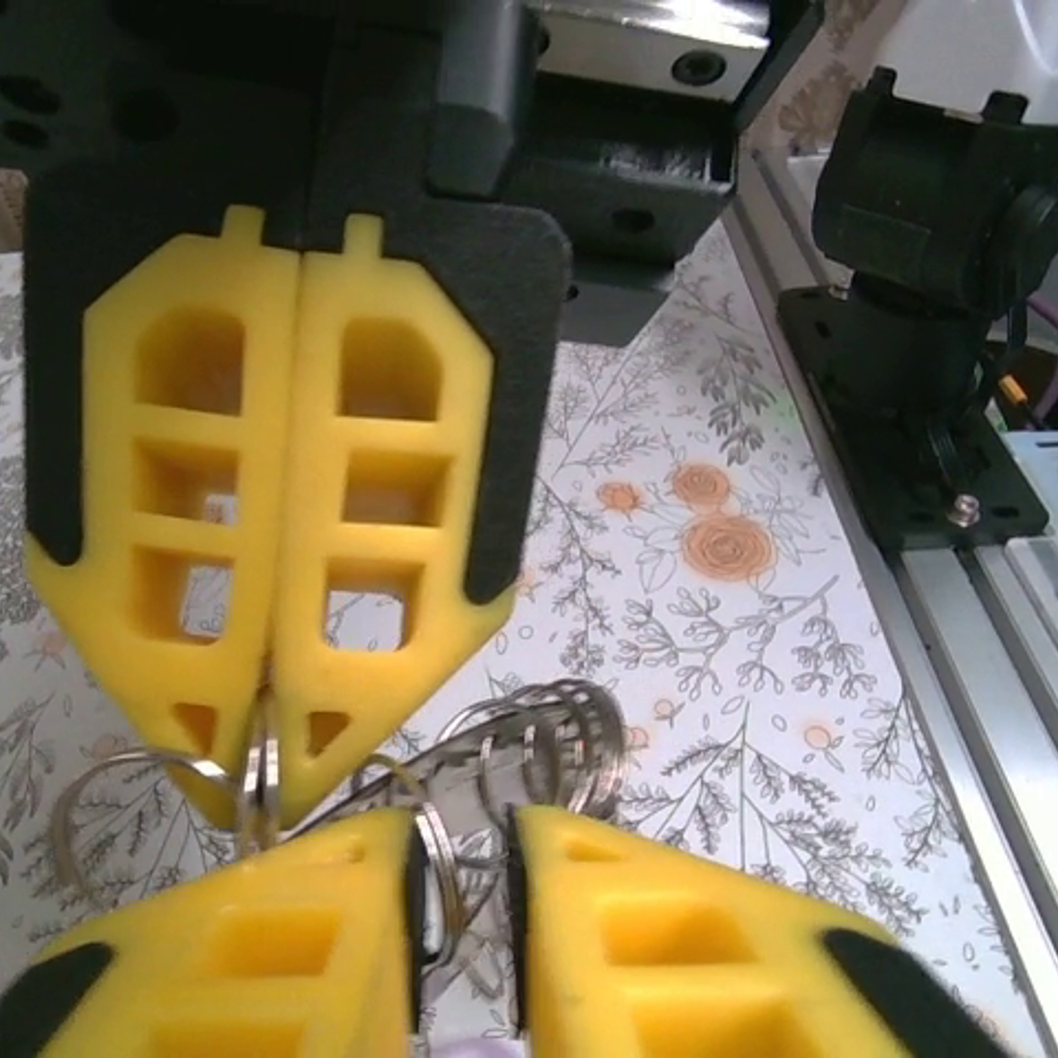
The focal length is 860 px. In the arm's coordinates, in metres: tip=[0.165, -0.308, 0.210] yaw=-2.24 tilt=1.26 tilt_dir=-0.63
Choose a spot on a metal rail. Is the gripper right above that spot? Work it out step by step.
Metal rail: pixel (1030, 618)
Going straight down, the gripper lands: below the picture
Gap right in the picture ≈ 0.200 m
Gap up in the picture ≈ 0.175 m
Picture right, in the arm's axes = (cos(yaw), sin(yaw)) = (cos(-2.24), sin(-2.24)) = (-0.620, -0.784)
Picture up, in the arm's axes = (-sin(yaw), cos(yaw)) = (0.784, -0.620)
Move = gap right × picture right + gap up × picture up = 0.200 × (-0.620, -0.784) + 0.175 × (0.784, -0.620) = (0.013, -0.265) m
New position = tip + move = (0.165, -0.308) + (0.013, -0.265) = (0.178, -0.573) m
Distance to move = √(0.013² + (-0.265)²) = 0.265 m
Lined up (within 0.02 m)? 0.265 ≥ 0.02, so no
